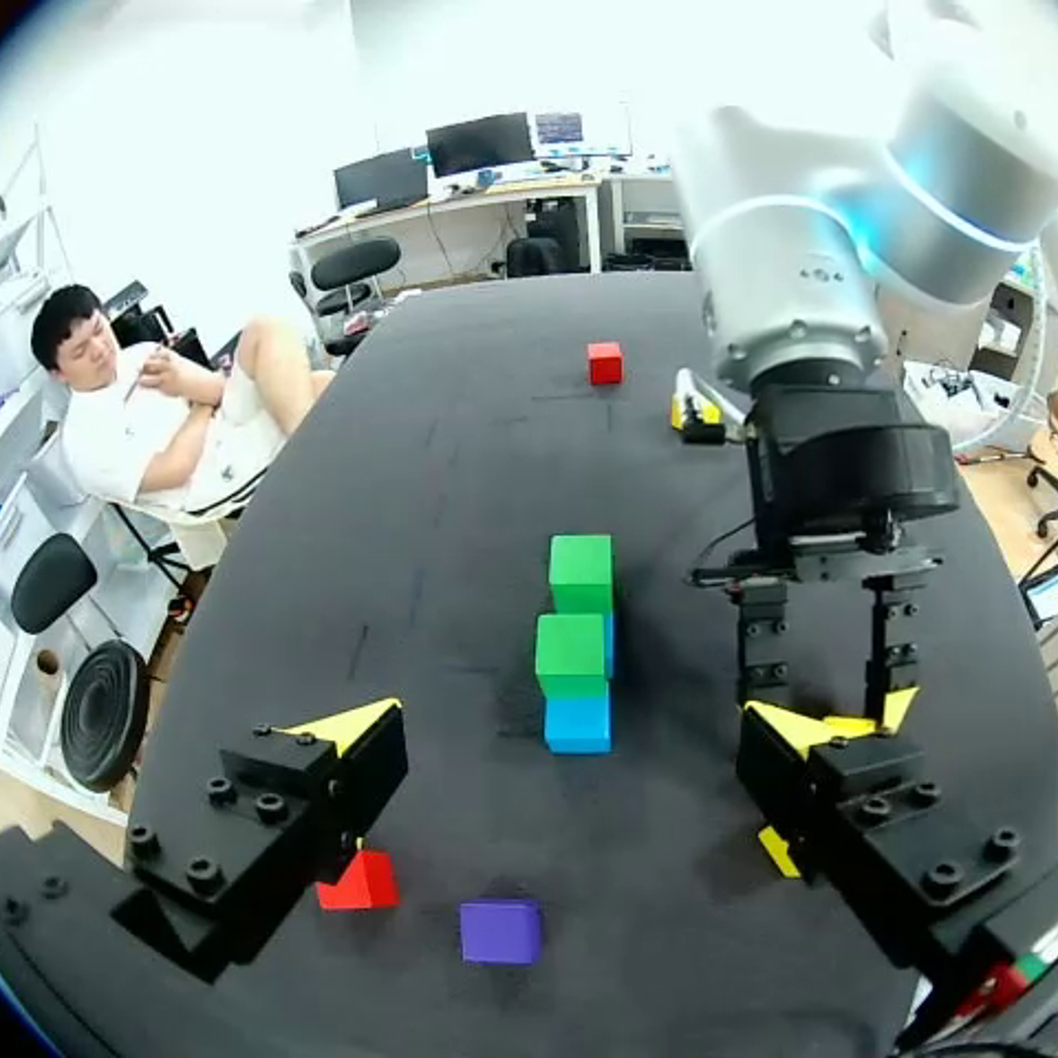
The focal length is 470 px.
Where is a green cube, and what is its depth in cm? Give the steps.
Position in the image: (580, 560)
Endpoints: (549, 575), (611, 575)
Size in pixels = 611 - 549 = 62 px
Actual size: about 3.0 cm
Distance from the camera = focal length * actual size / size in pixels = 470 * 3.0 / 62 = 22.7 cm
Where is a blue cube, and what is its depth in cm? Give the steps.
Position in the image: (576, 721)
Endpoints: (545, 722), (609, 722)
Size in pixels = 609 - 545 = 64 px
Actual size: about 3.0 cm
Distance from the camera = focal length * actual size / size in pixels = 470 * 3.0 / 64 = 22.0 cm
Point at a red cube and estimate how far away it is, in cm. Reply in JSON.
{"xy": [605, 353], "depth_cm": 41.5}
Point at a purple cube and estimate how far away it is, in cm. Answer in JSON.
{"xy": [497, 931], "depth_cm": 14.4}
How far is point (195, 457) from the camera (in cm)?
88.5
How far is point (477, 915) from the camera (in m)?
0.149
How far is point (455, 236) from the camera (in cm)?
236.6
